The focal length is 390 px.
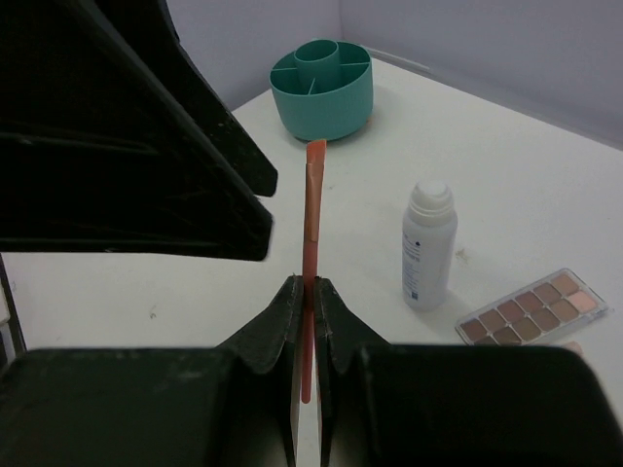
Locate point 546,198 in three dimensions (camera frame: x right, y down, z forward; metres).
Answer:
(0.279, -0.039, 0.445)

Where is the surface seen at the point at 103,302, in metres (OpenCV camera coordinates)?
(-0.252, 0.086, 0.469)

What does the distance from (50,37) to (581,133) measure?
636mm

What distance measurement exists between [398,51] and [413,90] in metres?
0.149

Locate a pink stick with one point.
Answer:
(311, 204)

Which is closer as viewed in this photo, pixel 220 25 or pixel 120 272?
pixel 120 272

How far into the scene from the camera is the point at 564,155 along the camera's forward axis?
18.99 inches

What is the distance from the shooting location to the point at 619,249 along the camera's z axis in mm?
388

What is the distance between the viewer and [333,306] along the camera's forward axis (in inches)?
4.26

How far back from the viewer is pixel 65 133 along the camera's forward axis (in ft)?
0.273

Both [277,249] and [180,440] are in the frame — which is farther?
[277,249]

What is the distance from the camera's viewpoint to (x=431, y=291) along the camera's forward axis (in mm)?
360

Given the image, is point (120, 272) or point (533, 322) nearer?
point (533, 322)

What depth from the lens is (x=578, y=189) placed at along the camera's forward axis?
44.5 cm

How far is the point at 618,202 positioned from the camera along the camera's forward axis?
1.389 ft

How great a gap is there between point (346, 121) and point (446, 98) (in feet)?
0.597

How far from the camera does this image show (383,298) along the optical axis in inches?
15.87

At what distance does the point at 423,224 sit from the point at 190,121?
23.5 centimetres
